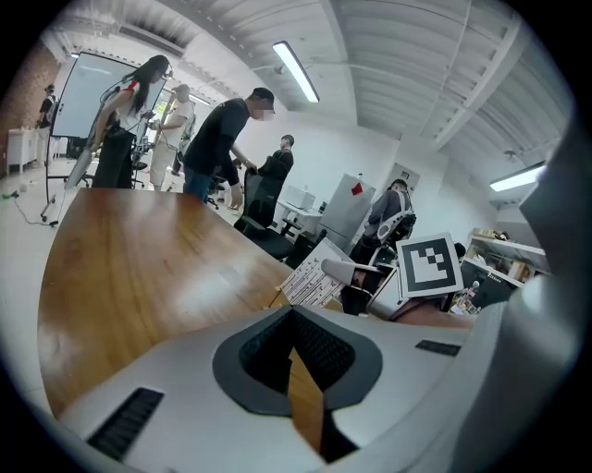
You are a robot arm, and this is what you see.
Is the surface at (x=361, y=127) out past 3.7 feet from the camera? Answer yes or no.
Yes.
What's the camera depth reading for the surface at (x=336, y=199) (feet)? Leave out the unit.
6.8
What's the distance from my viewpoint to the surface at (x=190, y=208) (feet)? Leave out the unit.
1.8
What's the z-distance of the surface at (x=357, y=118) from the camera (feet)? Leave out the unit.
7.2
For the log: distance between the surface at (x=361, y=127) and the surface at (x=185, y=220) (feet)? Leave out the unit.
11.4
